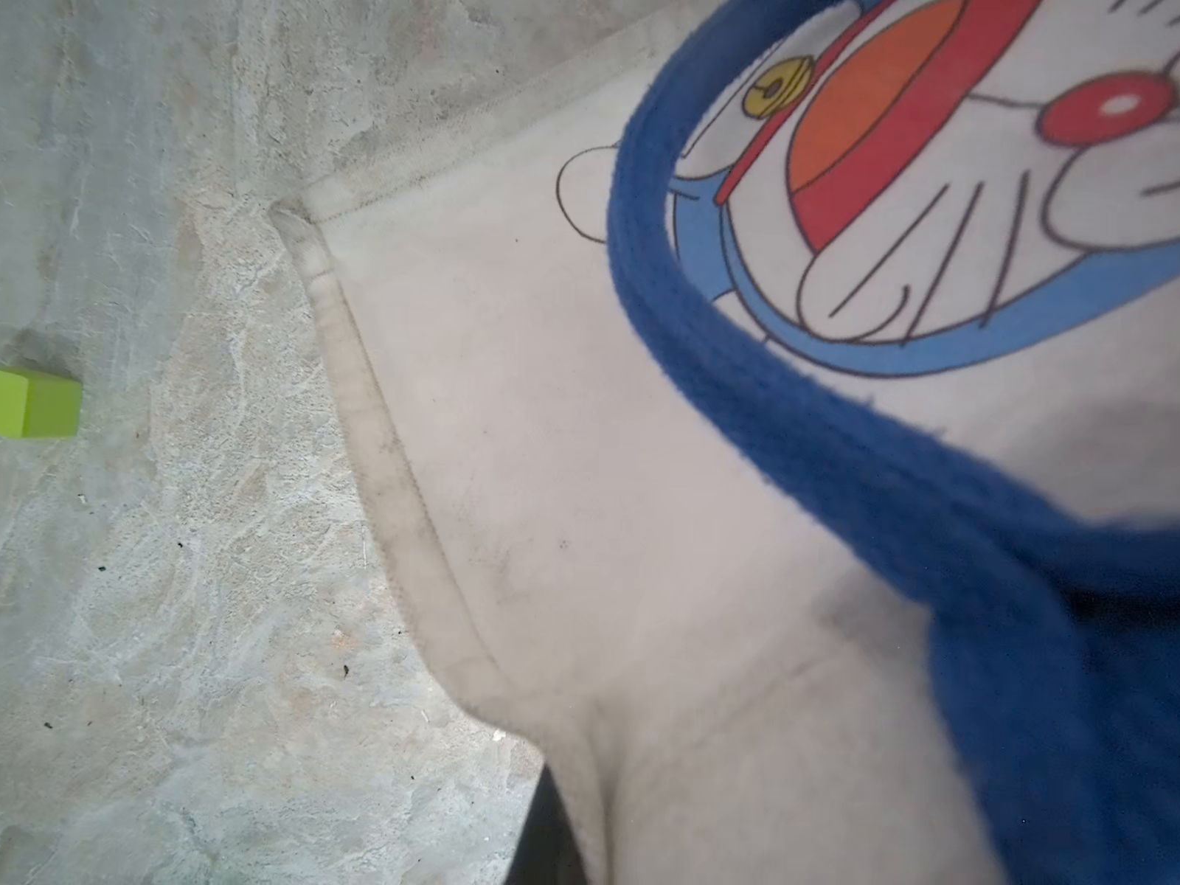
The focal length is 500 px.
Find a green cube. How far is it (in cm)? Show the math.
Location: (21, 400)
Opposite edges: (16, 439), (23, 368)
Size in pixels = √((23 − 16)² + (439 − 368)²) = 71 px
Actual size ≈ 3.3 cm
Distance = focal length × actual size / size in pixels = 500 × 3.3 / 71 = 23.2 cm
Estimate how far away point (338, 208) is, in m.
0.27
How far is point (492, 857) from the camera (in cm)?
31.3
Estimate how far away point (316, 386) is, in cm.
27.6
